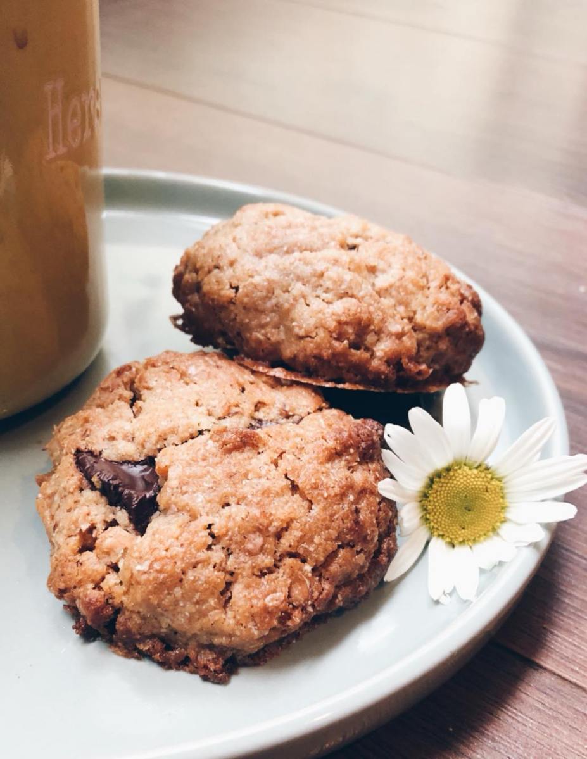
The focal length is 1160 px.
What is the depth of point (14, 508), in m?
0.24
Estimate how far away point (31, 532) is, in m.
0.24
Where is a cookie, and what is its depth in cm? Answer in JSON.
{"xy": [210, 512], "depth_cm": 21.9}
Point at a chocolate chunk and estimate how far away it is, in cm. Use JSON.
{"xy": [124, 484], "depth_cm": 22.6}
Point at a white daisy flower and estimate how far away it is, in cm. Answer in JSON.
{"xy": [472, 492], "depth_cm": 24.0}
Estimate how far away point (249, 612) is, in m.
0.21
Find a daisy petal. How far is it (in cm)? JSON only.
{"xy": [456, 420], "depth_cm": 24.1}
